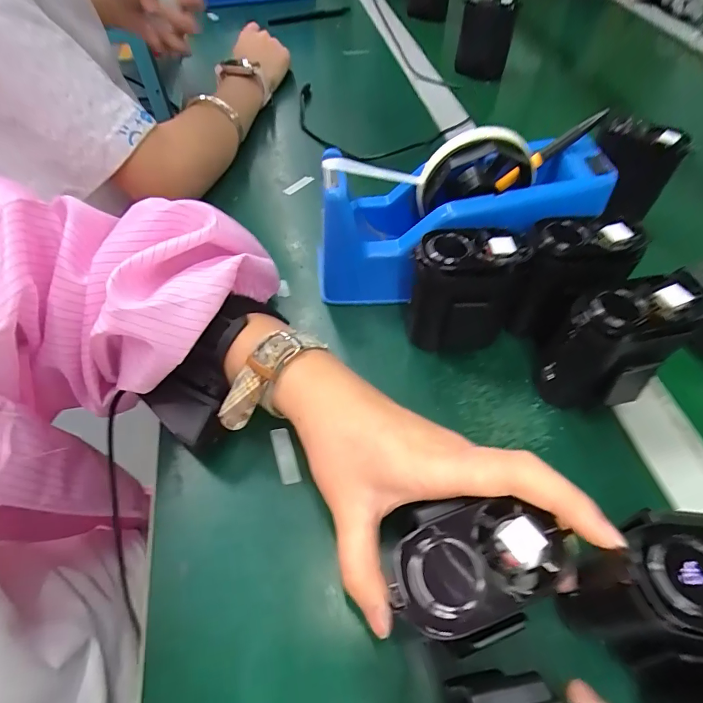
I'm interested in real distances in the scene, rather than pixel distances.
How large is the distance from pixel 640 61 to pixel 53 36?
107.0 centimetres

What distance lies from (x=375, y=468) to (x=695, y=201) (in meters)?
1.217

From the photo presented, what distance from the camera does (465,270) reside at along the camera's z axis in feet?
0.804

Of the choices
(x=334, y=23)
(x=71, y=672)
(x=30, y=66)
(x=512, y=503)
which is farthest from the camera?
(x=334, y=23)

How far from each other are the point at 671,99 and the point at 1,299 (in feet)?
4.124

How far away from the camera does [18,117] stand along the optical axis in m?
0.312

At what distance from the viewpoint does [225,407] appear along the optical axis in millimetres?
231

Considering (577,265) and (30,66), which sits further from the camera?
(30,66)

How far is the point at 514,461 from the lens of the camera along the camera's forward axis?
0.164 m

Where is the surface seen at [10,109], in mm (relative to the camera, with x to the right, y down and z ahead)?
(-248, -176, 308)

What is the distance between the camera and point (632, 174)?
14.13 inches

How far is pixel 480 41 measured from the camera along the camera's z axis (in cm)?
55.9

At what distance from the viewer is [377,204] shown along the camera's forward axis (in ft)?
1.094

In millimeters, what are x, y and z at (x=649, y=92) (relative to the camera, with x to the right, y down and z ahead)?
(667, -578, 947)

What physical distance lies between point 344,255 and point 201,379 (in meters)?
0.129

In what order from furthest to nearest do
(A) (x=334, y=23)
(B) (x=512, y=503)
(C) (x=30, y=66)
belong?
(A) (x=334, y=23), (C) (x=30, y=66), (B) (x=512, y=503)

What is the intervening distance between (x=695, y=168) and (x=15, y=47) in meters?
1.245

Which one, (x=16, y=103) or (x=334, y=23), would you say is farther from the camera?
(x=334, y=23)

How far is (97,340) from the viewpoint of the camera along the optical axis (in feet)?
0.817

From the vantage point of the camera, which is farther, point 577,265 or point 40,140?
point 40,140

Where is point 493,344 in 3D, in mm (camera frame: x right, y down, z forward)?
(103, -5, 307)

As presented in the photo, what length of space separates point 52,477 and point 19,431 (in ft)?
0.145

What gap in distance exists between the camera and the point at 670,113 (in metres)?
0.960
